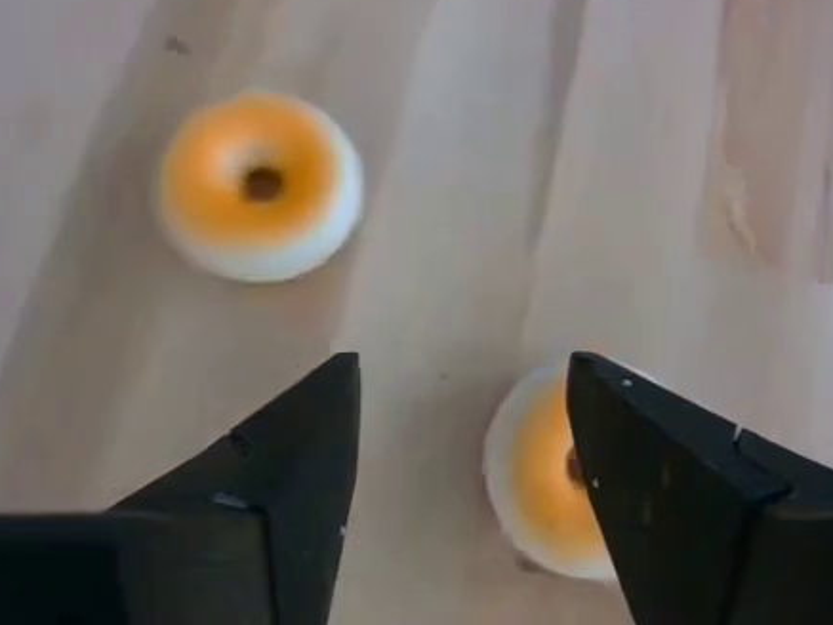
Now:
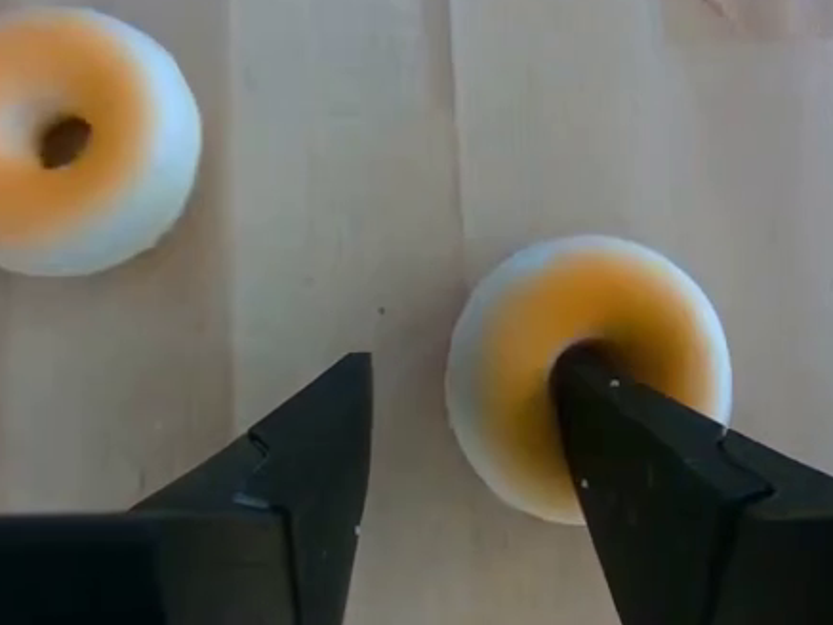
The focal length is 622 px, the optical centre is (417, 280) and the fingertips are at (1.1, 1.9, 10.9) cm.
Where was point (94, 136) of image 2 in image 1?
[285, 188]
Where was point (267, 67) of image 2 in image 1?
[414, 178]
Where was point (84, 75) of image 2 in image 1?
[300, 146]
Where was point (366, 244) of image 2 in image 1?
[447, 326]
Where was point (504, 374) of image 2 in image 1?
[536, 450]
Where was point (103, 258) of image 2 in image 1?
[264, 276]
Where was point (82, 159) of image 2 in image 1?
[277, 201]
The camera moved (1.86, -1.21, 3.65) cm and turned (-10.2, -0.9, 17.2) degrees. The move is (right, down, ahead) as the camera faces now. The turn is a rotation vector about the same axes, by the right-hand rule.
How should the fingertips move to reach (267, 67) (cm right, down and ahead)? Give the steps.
Same point in image 1: (414, 178)
Lens distortion: small
With the camera's turn undone = (414, 178) rotated by (10.2, 0.9, -17.2) degrees = (375, 66)
Parallax in x = 375 - 267 = 108 px
Pixels from centre = 375 - 417 = -42 px
Depth = (focal length · move right - pixels from centre · move ahead) / parallax = (622 · 1.86 - (-42) · 3.65) / 108 = (1156.92 - (-153.3)) / 108 = 1310.22 / 108 = 12.1 cm
Right of the camera = (x - centre x) · depth / focal length = (267 - 417) · 12.1 / 622 = -2.9 cm
Down from the camera = (y - centre y) · depth / focal length = (67 - 280) · 12.1 / 622 = -4.1 cm
From the fingertips = (right, down, depth) - fingertips = (-2.9, -4.1, 12.1) - (1.1, 1.9, 10.9) = (-4.0, -6.0, 1.2) cm
Is that point where the fingertips would close? no
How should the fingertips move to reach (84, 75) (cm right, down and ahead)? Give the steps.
Same point in image 1: (300, 146)
Lens distortion: small
With the camera's turn undone = (300, 146) rotated by (10.2, 0.9, -17.2) degrees = (251, 69)
Parallax in x = 251 - 84 = 167 px
Pixels from centre = 251 - 417 = -166 px
Depth = (focal length · move right - pixels from centre · move ahead) / parallax = (622 · 1.86 - (-166) · 3.65) / 167 = (1156.92 - (-605.9)) / 167 = 1762.82 / 167 = 10.6 cm
Right of the camera = (x - centre x) · depth / focal length = (84 - 417) · 10.6 / 622 = -5.7 cm
Down from the camera = (y - centre y) · depth / focal length = (75 - 280) · 10.6 / 622 = -3.5 cm
From the fingertips = (right, down, depth) - fingertips = (-5.7, -3.5, 10.6) - (1.1, 1.9, 10.9) = (-6.8, -5.4, -0.3) cm
Is that point where the fingertips would close? no
